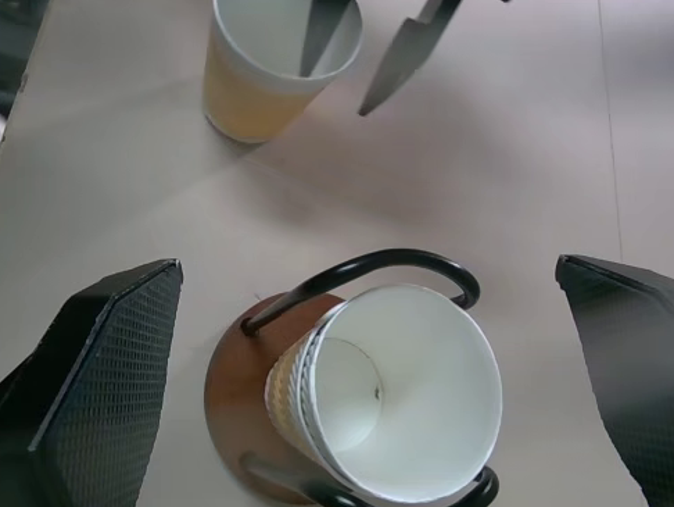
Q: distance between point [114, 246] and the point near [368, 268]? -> 15.1 cm
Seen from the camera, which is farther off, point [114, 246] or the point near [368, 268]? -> point [114, 246]
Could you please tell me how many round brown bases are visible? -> There is one round brown base.
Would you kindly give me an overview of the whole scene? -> A pale, flat surface fills most of the view, with dark textured gripper fingers at the left and right edges. Near the bottom, a stack of white-lined paper cups rests in a holder with a round brown base and curved black arms. Near the top, another paper cup stands with one of two pointed grey gripper tips reaching into it.
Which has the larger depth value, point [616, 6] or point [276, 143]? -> point [616, 6]
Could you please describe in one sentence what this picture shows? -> Seen from above between two dark gripper fingers, paper cups sit on a pale surface, some of them nested in a holder with a brown base and black curved arms.
